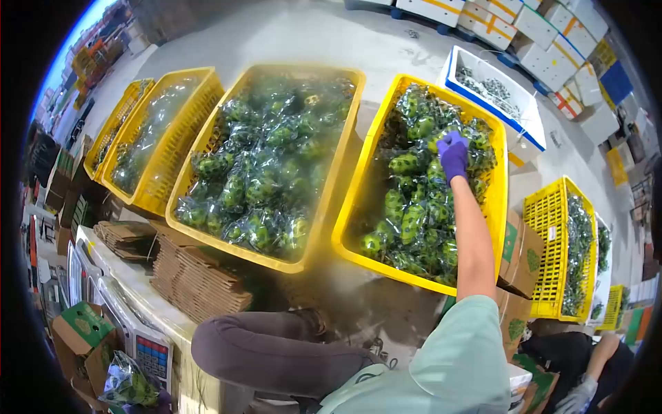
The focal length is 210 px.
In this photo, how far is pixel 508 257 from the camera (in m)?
0.549

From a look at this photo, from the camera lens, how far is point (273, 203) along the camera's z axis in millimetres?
500

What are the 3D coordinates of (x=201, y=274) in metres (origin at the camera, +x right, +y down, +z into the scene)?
(-0.359, 0.159, 0.429)

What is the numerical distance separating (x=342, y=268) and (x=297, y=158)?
1.209ft

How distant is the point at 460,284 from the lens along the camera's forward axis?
279mm

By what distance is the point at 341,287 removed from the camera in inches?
25.43

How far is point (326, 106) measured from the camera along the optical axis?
1.944 feet

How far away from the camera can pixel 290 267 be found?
392 millimetres

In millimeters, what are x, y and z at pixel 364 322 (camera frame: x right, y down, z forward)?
(67, 372, 643)

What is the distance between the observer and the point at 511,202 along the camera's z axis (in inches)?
44.43

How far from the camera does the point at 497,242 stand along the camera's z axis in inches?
17.13

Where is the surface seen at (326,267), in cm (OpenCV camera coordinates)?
(-5.6, 17.7, 65.0)

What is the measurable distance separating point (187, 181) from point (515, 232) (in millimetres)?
1041

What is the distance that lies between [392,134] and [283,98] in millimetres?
367

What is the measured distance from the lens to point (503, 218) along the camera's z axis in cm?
44.3

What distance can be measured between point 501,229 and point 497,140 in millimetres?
327

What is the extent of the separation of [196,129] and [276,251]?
56.1 centimetres

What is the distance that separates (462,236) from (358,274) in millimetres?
406
